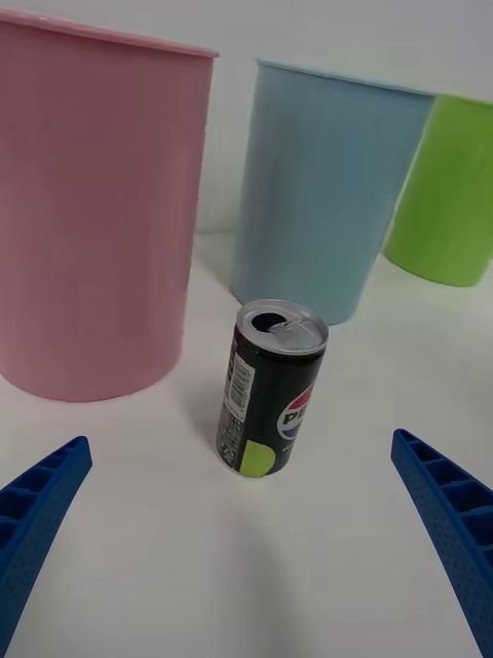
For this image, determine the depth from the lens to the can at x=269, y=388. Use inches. about 8.5 inches
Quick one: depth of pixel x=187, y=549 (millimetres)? about 213 millimetres
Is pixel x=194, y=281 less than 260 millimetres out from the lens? no
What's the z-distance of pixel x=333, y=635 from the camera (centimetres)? about 18.7 centimetres
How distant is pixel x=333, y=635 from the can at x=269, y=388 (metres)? about 0.119 metres
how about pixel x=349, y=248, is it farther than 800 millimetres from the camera no
